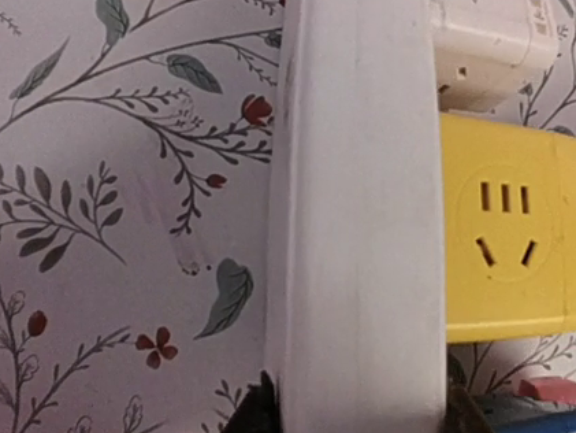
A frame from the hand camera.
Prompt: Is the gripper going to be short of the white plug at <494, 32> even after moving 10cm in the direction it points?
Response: No

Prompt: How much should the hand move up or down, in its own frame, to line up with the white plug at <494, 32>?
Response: Up: 6.7cm

